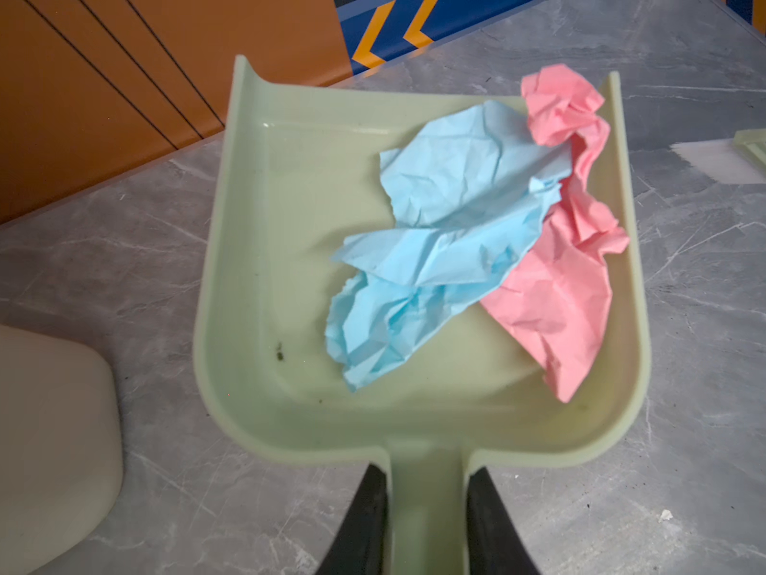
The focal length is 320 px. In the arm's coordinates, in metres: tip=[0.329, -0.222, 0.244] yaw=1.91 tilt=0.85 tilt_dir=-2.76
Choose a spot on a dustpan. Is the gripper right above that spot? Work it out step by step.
Dustpan: pixel (464, 410)
Going straight down, the gripper lands at: (423, 467)
Error right in the image ≈ 0.013 m
Error up in the image ≈ 0.016 m
Image right, in the arm's axes = (cos(yaw), sin(yaw)) = (cos(1.91), sin(1.91)) = (-0.333, 0.943)
Image up, in the arm's axes = (-sin(yaw), cos(yaw)) = (-0.943, -0.333)
Move = error right * image right + error up * image up = 0.013 * (-0.333, 0.943) + 0.016 * (-0.943, -0.333) = (-0.019, 0.007) m
New position = tip + move = (0.329, -0.222) + (-0.019, 0.007) = (0.310, -0.215) m
Length of the move = sqrt((-0.019)^2 + 0.007^2) = 0.02025 m
Lined up (within 0.02 m)? 0.02025 >= 0.02, so no
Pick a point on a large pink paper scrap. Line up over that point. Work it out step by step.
Large pink paper scrap: pixel (550, 302)
Going straight down, the gripper lands at: (423, 467)
Error right in the image ≈ 0.043 m
Error up in the image ≈ 0.046 m
Image right, in the arm's axes = (cos(yaw), sin(yaw)) = (cos(1.91), sin(1.91)) = (-0.333, 0.943)
Image up, in the arm's axes = (-sin(yaw), cos(yaw)) = (-0.943, -0.333)
Move = error right * image right + error up * image up = 0.043 * (-0.333, 0.943) + 0.046 * (-0.943, -0.333) = (-0.058, 0.025) m
New position = tip + move = (0.329, -0.222) + (-0.058, 0.025) = (0.271, -0.197) m
Length of the move = sqrt((-0.058)^2 + 0.025^2) = 0.063 m
Lined up already (within 0.02 m)? 0.063 >= 0.02, so no
